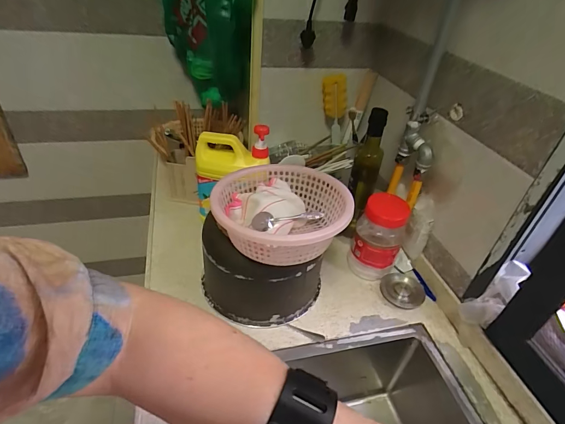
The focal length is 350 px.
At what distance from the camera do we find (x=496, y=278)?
0.564m

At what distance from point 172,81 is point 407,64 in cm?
63.4

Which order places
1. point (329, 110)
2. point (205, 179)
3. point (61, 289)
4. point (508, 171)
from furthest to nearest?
1. point (329, 110)
2. point (205, 179)
3. point (508, 171)
4. point (61, 289)

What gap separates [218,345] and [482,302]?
1.664ft

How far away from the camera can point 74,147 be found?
1.013m

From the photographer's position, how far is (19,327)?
0.170 metres

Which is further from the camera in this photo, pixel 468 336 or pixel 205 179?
pixel 205 179

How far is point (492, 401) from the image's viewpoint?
53.7cm

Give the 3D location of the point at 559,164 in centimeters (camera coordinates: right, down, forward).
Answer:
(34.7, -6.0, 43.7)

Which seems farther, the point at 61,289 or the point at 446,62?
the point at 446,62

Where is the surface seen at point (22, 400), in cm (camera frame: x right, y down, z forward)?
(-12.5, 9.0, 16.7)

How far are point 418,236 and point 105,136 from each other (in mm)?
867

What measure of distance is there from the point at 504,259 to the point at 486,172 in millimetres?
138

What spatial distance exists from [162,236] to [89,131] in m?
0.462

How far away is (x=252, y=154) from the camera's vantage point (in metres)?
0.658

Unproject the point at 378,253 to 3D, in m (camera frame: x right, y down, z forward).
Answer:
(0.182, 0.079, 0.660)

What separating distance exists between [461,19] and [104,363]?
618mm

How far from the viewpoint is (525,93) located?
0.460m

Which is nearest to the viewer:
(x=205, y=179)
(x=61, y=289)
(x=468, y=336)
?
(x=61, y=289)

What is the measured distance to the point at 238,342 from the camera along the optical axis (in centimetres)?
22.8

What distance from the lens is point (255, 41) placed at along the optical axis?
0.709 m

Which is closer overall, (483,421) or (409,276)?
(483,421)

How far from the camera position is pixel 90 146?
3.328ft
